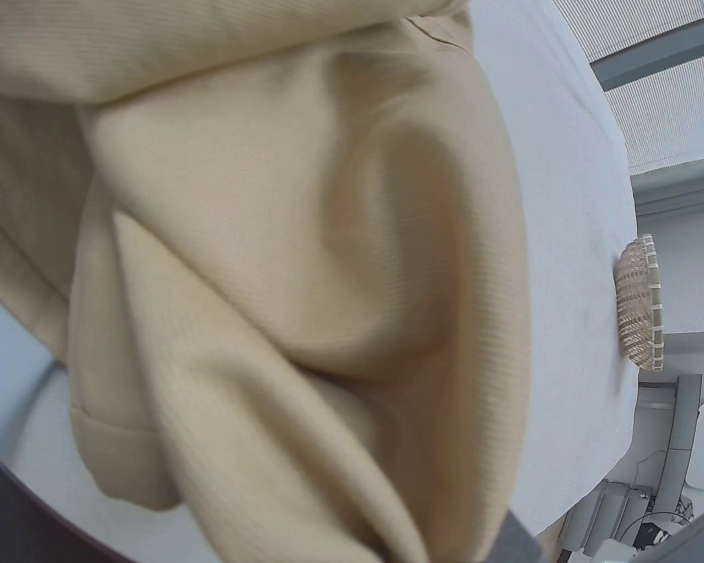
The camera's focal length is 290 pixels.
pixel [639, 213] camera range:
123.6 centimetres
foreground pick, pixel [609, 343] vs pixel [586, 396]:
pixel [586, 396]
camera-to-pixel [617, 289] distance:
39.8 centimetres
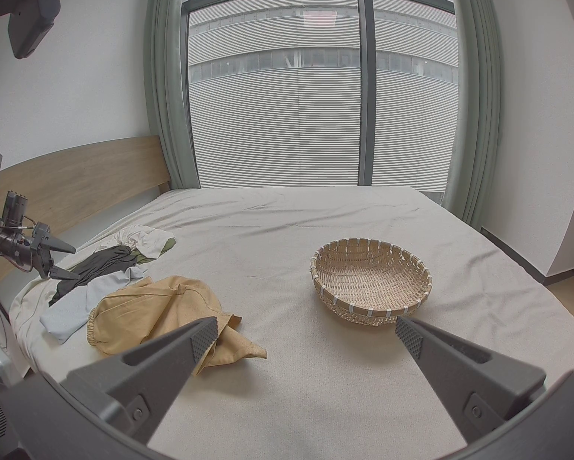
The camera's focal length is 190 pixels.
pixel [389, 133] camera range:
116.4 centimetres
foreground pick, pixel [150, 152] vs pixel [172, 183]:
pixel [150, 152]
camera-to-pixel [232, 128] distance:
136.7 centimetres
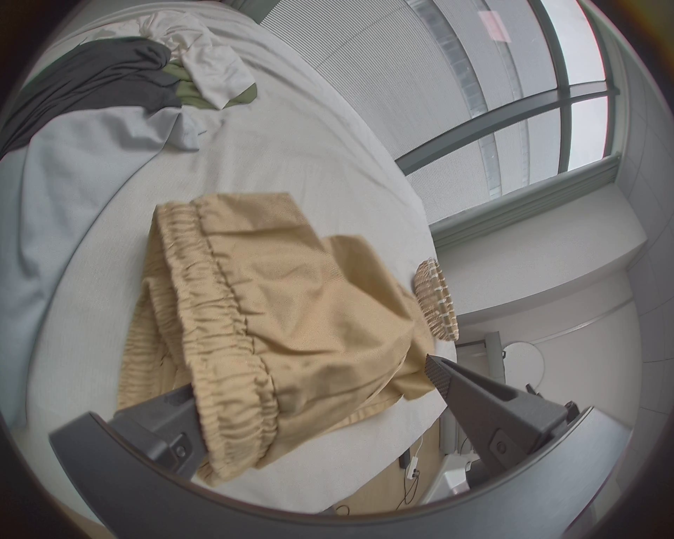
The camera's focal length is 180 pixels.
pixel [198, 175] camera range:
15.1 centimetres
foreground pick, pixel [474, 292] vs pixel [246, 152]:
pixel [246, 152]
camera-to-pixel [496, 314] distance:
163.1 centimetres
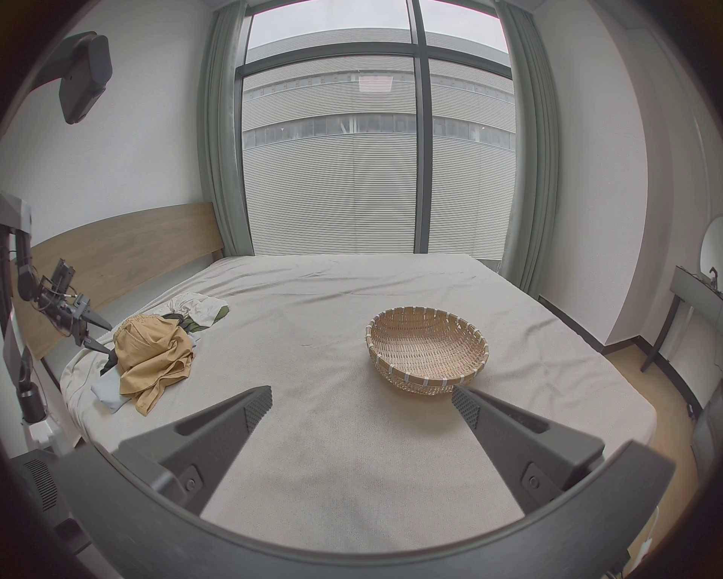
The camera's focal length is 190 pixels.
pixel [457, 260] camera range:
122.8 centimetres
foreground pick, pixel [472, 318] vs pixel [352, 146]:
pixel [472, 318]
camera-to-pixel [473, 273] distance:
101.2 centimetres
